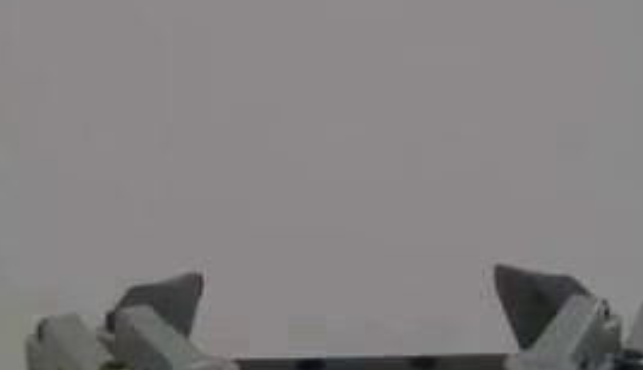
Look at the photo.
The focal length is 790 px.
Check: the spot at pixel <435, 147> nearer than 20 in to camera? Yes
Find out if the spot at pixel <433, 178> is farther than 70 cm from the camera No
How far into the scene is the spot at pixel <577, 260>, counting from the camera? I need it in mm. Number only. 393
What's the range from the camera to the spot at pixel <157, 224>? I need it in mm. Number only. 391
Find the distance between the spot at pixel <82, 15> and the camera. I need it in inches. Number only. 15.6
